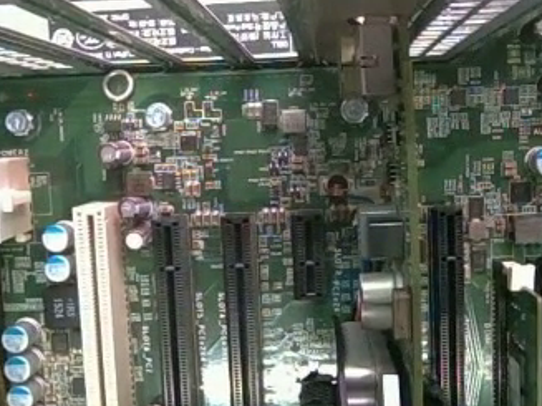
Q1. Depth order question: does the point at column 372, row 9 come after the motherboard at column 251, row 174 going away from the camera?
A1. No

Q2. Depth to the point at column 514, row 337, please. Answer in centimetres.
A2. Somewhere near 18.4 cm.

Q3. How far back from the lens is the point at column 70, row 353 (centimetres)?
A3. Close to 20.7 cm.

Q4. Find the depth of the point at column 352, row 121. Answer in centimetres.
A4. It's 19.2 cm away.

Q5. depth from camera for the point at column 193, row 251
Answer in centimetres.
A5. 20.1 cm or so.

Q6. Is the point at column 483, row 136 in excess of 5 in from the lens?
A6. Yes

